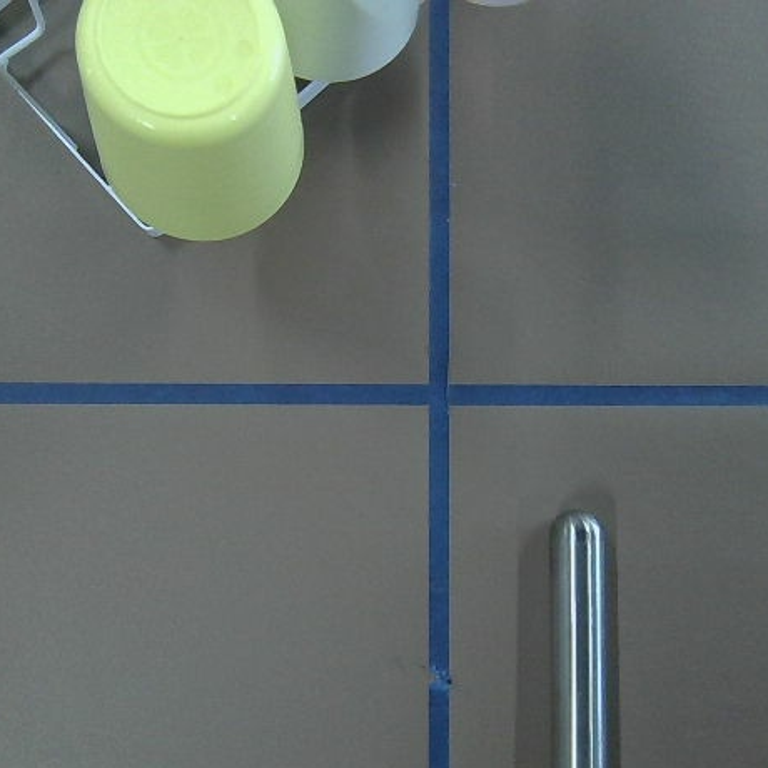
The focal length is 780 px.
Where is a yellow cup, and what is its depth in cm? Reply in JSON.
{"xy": [186, 79], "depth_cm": 21.1}
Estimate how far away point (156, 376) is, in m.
0.366
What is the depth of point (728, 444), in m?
0.376
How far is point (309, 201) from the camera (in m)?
0.370
